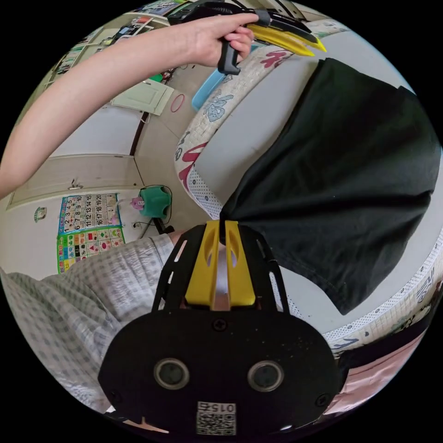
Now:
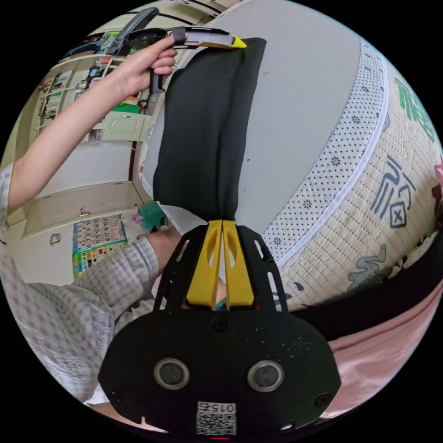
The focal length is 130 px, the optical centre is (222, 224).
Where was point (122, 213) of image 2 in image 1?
[118, 193]
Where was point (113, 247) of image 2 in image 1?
[105, 233]
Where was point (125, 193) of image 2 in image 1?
[124, 168]
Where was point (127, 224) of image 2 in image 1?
[123, 206]
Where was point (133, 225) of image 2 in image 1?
[130, 209]
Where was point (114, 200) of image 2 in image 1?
[111, 176]
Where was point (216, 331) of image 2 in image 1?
on the gripper
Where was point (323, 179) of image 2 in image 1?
out of view
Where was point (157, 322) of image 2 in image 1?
on the gripper
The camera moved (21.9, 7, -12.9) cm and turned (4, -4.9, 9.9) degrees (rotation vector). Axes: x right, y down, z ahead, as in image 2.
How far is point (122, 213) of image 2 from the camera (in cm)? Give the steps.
Match in image 1: (118, 193)
Lens distortion: too large to triangulate
Depth ~ 144.8 cm
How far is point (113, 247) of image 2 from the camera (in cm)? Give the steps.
Match in image 1: (105, 233)
Lens distortion: too large to triangulate
Depth ~ 106.3 cm
